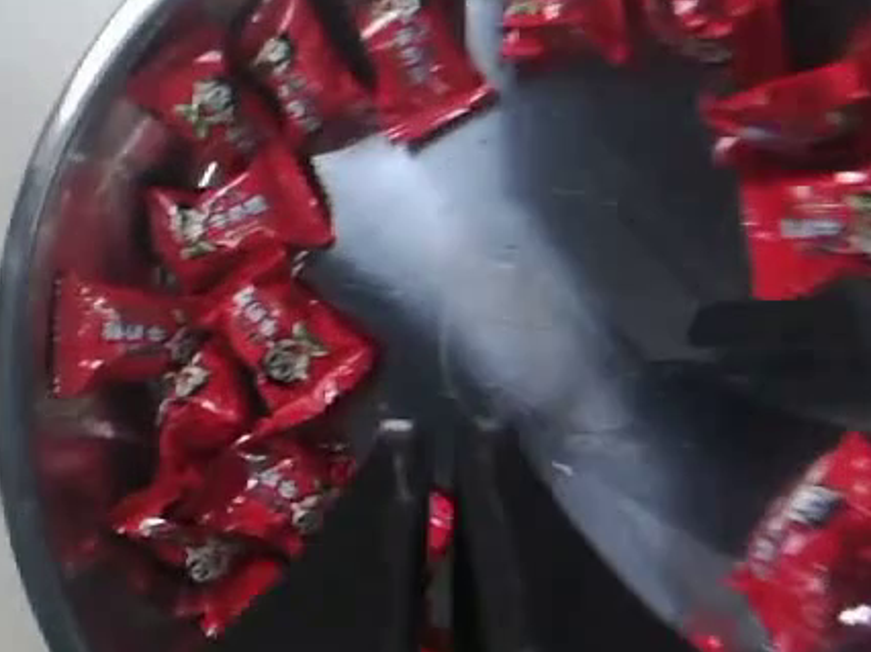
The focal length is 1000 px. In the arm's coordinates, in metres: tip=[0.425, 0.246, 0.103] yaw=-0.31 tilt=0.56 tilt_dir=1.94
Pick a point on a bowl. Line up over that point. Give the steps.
Bowl: at (11, 334)
Going straight down, the gripper lands at: (624, 405)
Gap right in the picture ~ -0.136 m
Gap up in the picture ~ 0.013 m
Picture right, in the arm's axes = (cos(yaw), sin(yaw)) = (cos(-0.31), sin(-0.31)) = (0.952, -0.305)
Picture up, in the arm's axes = (-sin(yaw), cos(yaw)) = (0.305, 0.952)
Move = gap right * picture right + gap up * picture up = -0.136 * (0.952, -0.305) + 0.013 * (0.305, 0.952) = (-0.126, 0.054) m
New position = tip + move = (0.425, 0.246) + (-0.126, 0.054) = (0.299, 0.300) m
Length of the move = sqrt((-0.126)**2 + 0.054**2) = 0.137 m
Lined up before moving (within 0.02 m)? 0.137 >= 0.02, so no
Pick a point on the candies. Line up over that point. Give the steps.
Candies: at (240, 217)
Going straight down, the gripper lands at: (624, 405)
Gap right in the picture ~ -0.093 m
Gap up in the picture ~ 0.042 m
Picture right, in the arm's axes = (cos(yaw), sin(yaw)) = (cos(-0.31), sin(-0.31)) = (0.952, -0.305)
Picture up, in the arm's axes = (-sin(yaw), cos(yaw)) = (0.305, 0.952)
Move = gap right * picture right + gap up * picture up = -0.093 * (0.952, -0.305) + 0.042 * (0.305, 0.952) = (-0.076, 0.068) m
New position = tip + move = (0.425, 0.246) + (-0.076, 0.068) = (0.349, 0.314) m
Length of the move = sqrt((-0.076)**2 + 0.068**2) = 0.102 m
Lined up before moving (within 0.02 m)? 0.102 >= 0.02, so no
